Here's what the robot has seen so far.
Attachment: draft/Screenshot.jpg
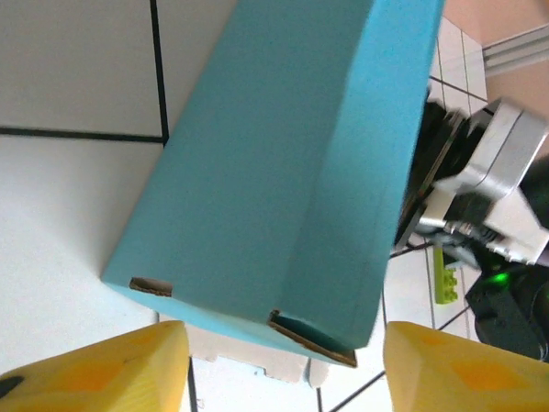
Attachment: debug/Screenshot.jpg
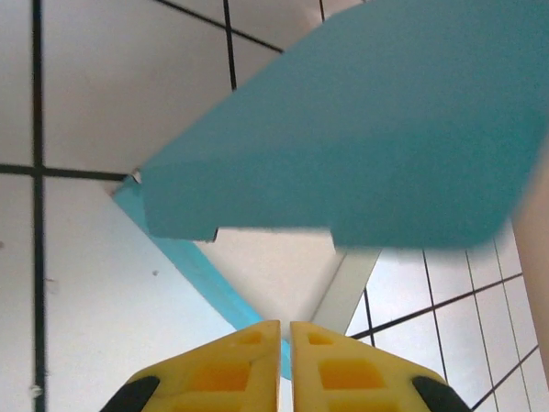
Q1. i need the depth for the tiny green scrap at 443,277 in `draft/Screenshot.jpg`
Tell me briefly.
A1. 16.2 inches.

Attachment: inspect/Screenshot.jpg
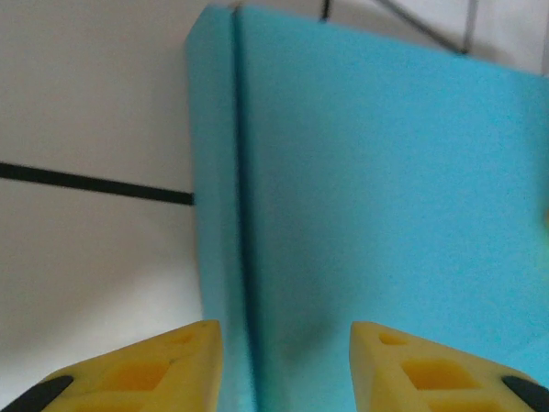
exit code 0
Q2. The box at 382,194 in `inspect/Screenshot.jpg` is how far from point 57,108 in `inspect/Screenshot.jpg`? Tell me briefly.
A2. Roughly 3.8 inches in a straight line.

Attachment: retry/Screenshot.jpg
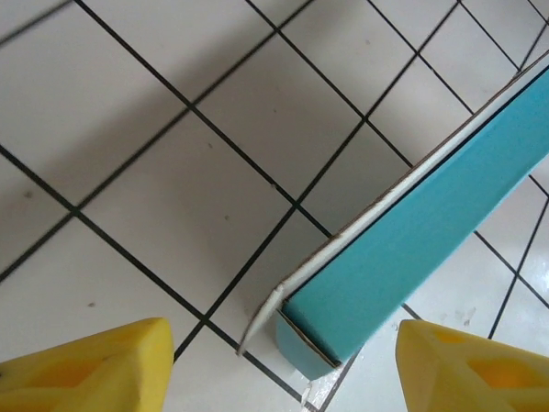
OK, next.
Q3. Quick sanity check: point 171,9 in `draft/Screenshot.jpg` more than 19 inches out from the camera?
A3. no

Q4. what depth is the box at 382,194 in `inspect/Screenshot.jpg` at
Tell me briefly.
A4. The box at 382,194 in `inspect/Screenshot.jpg` sits about 4.6 inches away.

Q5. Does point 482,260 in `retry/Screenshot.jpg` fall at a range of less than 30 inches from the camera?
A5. yes

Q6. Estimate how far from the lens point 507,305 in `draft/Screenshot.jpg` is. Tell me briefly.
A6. Around 9.5 inches.

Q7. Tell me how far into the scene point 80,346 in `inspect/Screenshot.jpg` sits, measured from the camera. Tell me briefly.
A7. It's 4.0 inches away.

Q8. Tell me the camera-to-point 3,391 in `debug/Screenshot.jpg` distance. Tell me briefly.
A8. Estimated at 4.7 inches.

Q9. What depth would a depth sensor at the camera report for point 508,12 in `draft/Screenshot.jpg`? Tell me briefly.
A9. Roughly 19.7 inches from the viewpoint.

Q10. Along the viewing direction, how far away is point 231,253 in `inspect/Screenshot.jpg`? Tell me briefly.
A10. 3.7 inches from the camera.

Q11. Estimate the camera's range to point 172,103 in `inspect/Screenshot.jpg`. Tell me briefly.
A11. I'd say 4.4 inches.

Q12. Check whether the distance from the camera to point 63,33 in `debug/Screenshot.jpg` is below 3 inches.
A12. no

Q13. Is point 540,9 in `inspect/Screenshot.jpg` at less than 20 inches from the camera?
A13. yes

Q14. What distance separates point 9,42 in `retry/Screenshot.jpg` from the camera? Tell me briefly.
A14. It's about 8.6 inches away.

